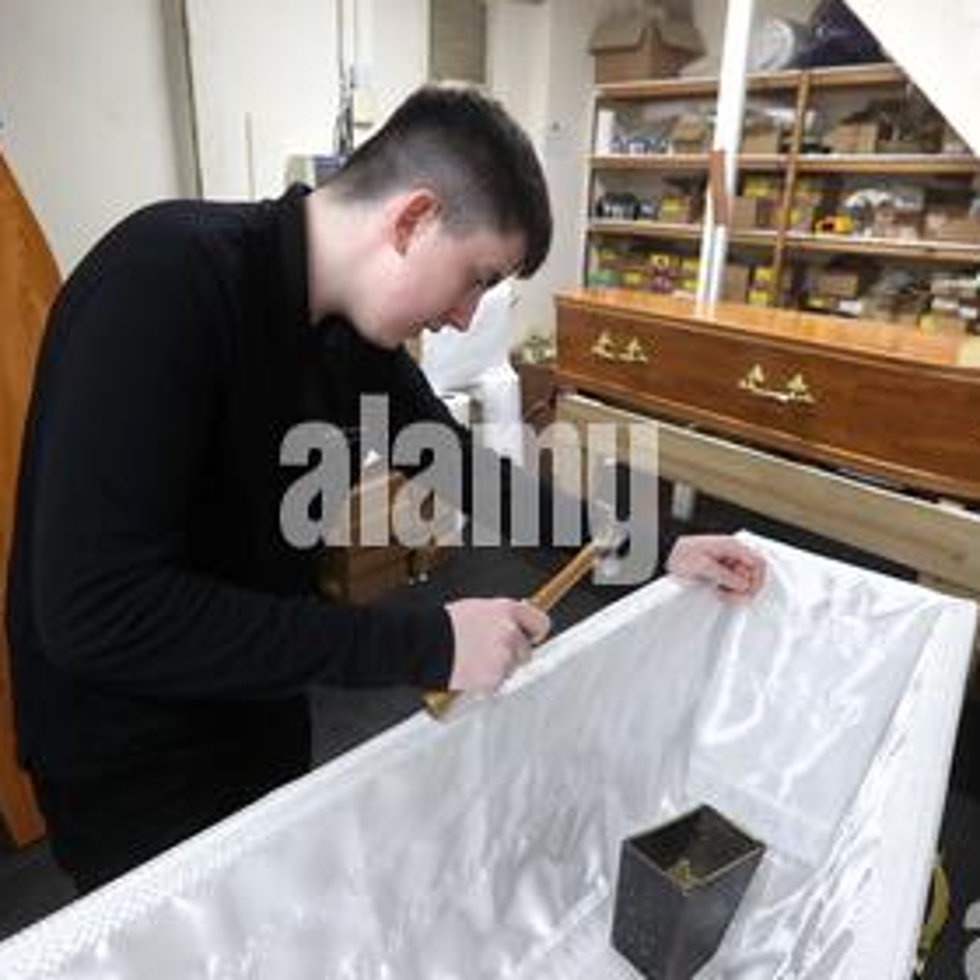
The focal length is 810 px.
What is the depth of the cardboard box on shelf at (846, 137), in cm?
301.7
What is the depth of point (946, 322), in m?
2.930
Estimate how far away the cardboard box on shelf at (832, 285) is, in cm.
328.9
